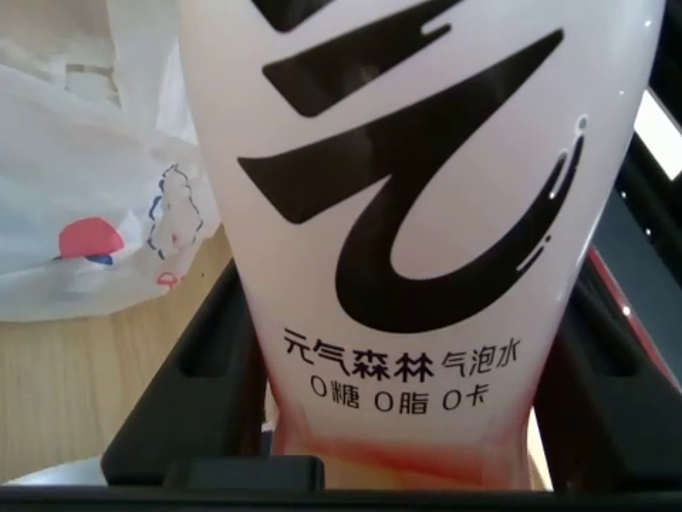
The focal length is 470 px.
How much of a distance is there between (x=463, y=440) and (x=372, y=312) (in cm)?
3.5

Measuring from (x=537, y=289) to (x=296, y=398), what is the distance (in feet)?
0.153

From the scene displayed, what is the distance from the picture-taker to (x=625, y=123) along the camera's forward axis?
6.0 cm

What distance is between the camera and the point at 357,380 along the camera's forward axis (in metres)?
0.078

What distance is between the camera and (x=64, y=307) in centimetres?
19.2

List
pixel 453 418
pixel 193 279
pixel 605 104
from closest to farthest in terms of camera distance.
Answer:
pixel 605 104 < pixel 453 418 < pixel 193 279

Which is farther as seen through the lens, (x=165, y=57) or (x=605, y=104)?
(x=165, y=57)

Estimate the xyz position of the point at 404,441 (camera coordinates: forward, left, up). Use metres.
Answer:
(0.085, -0.011, -0.033)

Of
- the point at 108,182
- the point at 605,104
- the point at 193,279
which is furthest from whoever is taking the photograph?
the point at 193,279

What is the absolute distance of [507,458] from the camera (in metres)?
0.093

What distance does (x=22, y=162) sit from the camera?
0.169m

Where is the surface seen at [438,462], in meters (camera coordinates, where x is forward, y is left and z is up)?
(0.088, -0.018, -0.039)

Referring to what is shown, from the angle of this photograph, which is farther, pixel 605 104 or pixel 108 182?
pixel 108 182

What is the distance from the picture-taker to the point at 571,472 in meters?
0.079

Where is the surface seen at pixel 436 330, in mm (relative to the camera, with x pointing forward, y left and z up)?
(70, -14, -11)

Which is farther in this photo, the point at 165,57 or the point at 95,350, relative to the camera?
the point at 165,57

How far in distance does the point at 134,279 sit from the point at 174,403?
0.152 meters

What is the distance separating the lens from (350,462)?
0.299 feet

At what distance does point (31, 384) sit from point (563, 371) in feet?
0.593

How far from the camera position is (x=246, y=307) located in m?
0.095

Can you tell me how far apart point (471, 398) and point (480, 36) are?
5.7 centimetres

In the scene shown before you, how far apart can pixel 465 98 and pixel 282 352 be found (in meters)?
0.052

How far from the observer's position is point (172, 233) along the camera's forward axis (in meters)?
0.238
